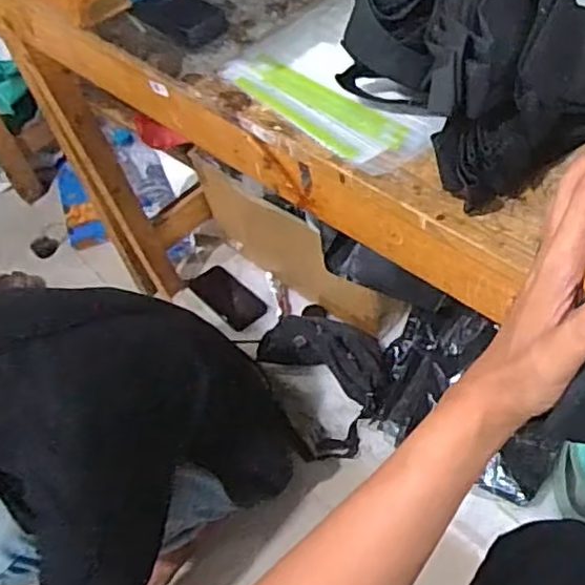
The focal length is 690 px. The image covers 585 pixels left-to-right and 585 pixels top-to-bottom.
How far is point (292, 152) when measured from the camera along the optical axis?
65.4cm

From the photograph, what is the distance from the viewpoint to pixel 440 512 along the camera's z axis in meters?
0.398

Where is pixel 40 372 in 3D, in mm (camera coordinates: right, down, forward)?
(-284, 93, 881)

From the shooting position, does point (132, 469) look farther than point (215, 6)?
Yes

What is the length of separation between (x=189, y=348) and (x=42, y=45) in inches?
18.00

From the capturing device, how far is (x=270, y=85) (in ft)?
2.314

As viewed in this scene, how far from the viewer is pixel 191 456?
0.956 m

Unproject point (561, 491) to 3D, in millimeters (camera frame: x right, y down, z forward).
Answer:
(428, 315, 1044)

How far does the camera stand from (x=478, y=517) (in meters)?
1.055

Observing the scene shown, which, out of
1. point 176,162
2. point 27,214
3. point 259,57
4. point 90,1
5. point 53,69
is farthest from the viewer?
point 27,214

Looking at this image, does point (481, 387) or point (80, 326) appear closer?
point (481, 387)

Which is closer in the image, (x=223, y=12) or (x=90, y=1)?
(x=90, y=1)

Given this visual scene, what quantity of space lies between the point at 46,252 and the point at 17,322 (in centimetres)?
79.7

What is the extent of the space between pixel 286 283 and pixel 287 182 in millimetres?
680

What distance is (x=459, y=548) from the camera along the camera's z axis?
1036mm

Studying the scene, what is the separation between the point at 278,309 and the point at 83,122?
1.549ft

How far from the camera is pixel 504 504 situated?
1062 millimetres

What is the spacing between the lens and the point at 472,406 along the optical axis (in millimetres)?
390

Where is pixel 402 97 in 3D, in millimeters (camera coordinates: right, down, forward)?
(110, -190, 662)

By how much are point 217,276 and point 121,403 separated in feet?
1.956

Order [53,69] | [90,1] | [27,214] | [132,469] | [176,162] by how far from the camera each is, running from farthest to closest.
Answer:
[27,214], [176,162], [53,69], [132,469], [90,1]

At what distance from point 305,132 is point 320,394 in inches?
27.53

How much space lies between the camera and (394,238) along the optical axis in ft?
2.165
